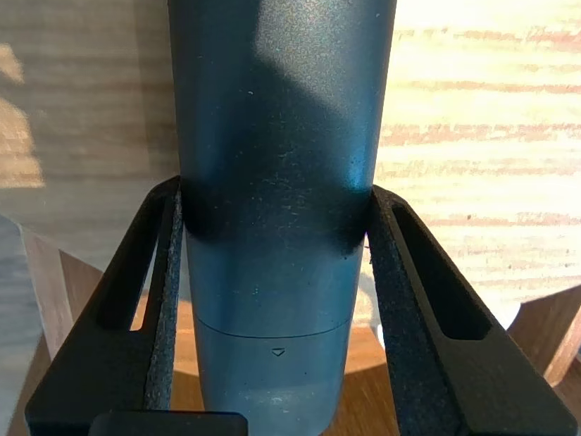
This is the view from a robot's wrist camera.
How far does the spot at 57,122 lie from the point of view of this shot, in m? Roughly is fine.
0.12 m
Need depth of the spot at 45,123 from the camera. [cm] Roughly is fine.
12 cm
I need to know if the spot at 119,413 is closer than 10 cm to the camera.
yes
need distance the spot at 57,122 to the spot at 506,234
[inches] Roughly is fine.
6 in
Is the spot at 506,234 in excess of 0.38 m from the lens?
no
